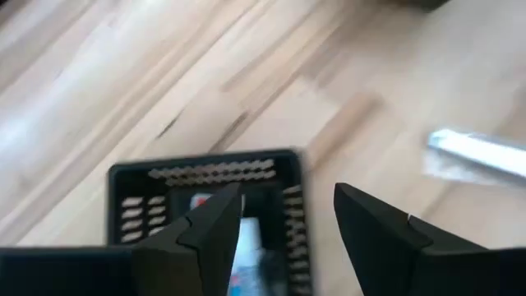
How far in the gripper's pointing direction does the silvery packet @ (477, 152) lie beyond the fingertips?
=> 7.1 centimeters
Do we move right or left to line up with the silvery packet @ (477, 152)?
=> right
